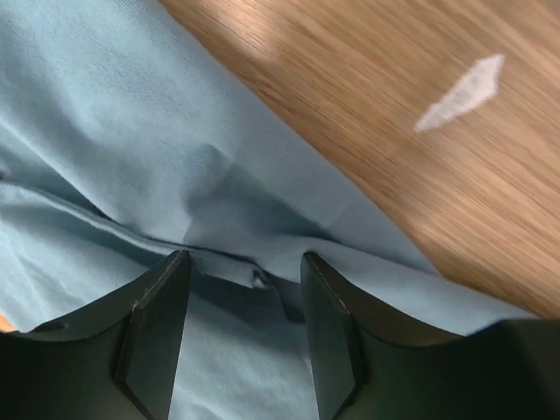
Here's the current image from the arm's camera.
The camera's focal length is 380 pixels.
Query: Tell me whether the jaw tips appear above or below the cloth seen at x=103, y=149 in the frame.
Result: below
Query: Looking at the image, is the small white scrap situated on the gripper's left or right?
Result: right
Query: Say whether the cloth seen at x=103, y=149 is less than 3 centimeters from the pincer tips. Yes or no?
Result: no
